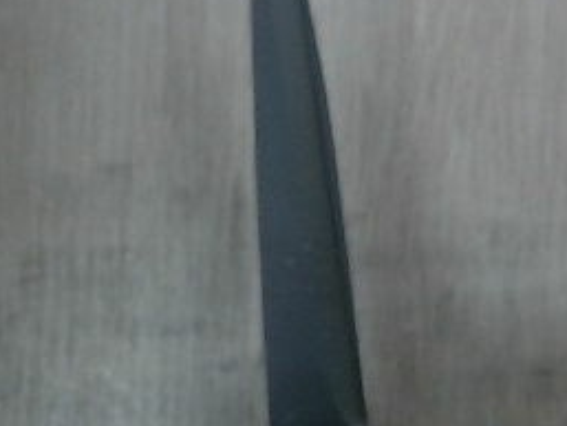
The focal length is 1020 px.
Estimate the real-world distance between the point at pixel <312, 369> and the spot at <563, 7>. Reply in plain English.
Best guess: 6.8 cm.
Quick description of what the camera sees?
A blurry, dim view of a long dark blue-grey strip that tapers toward the top, set against a greyish-brown surface with a wood-like grain.
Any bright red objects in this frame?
No, there's nothing bright red in view.
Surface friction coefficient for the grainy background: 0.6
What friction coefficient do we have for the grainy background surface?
The friction coefficient given for it is 0.6.
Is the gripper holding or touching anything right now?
I can't tell, since no gripper fingers can be made out for certain in this view.
